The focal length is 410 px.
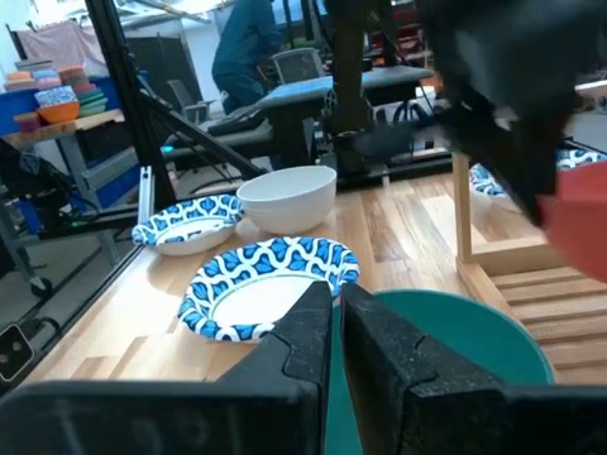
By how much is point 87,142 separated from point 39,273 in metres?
1.18

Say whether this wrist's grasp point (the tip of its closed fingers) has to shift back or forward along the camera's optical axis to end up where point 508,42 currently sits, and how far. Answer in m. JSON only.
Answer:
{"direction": "forward", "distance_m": 0.093}

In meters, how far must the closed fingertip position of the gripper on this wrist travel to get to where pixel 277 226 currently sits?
0.48

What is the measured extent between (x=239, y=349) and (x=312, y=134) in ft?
2.80

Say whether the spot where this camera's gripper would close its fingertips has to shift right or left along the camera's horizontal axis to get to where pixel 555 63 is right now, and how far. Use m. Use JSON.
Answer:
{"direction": "right", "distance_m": 0.115}

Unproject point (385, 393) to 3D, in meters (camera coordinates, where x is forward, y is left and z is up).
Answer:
(0.065, -0.013, -0.026)

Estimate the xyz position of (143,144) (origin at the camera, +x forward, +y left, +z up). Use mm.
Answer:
(751, 297, 153)

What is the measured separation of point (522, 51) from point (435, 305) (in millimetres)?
164

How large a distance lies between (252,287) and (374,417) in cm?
39.8

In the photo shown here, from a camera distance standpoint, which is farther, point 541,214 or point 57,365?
point 57,365

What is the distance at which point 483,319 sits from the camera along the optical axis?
261 mm

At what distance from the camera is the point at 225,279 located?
457 mm

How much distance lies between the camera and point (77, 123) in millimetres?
2458

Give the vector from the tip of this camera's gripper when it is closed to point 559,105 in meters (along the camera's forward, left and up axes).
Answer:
(0.115, -0.131, 0.086)

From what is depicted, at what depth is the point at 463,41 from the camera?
0.23 metres

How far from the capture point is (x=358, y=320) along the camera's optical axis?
0.08 metres

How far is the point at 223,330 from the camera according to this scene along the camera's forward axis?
1.108 feet

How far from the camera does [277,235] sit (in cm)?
61.1

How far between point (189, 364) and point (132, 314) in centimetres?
14.8

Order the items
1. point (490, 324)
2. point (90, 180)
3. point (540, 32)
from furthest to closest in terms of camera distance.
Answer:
point (90, 180), point (490, 324), point (540, 32)

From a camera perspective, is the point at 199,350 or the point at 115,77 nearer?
the point at 199,350

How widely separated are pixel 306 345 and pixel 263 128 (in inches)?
45.61

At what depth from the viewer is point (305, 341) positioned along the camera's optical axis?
70mm

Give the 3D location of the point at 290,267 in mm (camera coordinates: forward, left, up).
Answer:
(477, 16, -46)

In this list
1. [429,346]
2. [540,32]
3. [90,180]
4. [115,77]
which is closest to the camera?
[429,346]

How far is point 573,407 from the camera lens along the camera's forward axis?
34 mm
